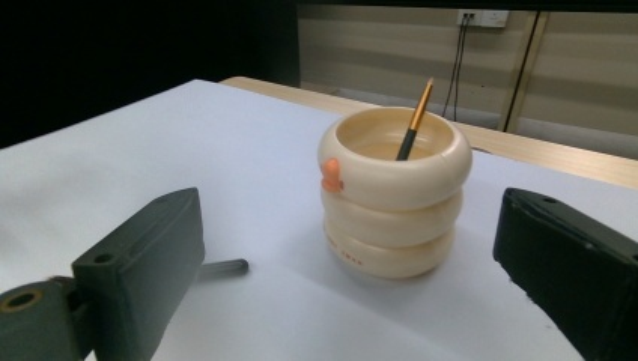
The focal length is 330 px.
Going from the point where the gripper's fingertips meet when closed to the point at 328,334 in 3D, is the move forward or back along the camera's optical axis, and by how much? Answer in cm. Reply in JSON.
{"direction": "forward", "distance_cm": 9.7}

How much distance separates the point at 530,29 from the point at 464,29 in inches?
8.91

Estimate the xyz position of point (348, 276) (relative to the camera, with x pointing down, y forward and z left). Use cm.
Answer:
(7.2, 24.6, -2.3)

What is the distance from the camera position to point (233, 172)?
374mm

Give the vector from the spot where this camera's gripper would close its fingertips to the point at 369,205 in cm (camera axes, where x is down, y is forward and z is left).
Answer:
(0.7, 8.7, -2.2)

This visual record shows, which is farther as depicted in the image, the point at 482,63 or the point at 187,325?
the point at 482,63

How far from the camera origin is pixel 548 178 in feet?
1.066

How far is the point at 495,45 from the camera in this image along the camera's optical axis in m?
1.256

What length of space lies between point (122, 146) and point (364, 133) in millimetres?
358

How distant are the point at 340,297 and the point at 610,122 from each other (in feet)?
4.688

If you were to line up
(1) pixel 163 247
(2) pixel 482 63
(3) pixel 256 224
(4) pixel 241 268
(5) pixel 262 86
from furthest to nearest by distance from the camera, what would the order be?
(2) pixel 482 63 → (5) pixel 262 86 → (3) pixel 256 224 → (4) pixel 241 268 → (1) pixel 163 247

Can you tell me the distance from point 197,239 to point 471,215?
0.868ft

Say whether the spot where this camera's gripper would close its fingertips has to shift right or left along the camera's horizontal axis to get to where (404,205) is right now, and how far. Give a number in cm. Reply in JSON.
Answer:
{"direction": "right", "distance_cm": 4.2}

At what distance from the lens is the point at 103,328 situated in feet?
0.198

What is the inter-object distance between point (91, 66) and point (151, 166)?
0.537 m

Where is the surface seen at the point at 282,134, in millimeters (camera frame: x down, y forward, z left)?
(-62, 443, 49)

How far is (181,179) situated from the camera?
36.8 cm

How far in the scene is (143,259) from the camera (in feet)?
0.212

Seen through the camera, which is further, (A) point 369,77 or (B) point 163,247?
(A) point 369,77

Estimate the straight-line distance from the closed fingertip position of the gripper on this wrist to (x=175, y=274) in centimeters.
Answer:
5.7

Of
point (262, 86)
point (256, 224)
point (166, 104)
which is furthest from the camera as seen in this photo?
point (262, 86)

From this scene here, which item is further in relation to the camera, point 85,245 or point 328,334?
point 85,245

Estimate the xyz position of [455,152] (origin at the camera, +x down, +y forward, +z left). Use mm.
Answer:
(-17, 197, -83)

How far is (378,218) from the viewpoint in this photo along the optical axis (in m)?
0.205

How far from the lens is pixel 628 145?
3.908 ft

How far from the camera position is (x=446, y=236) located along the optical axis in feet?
0.755
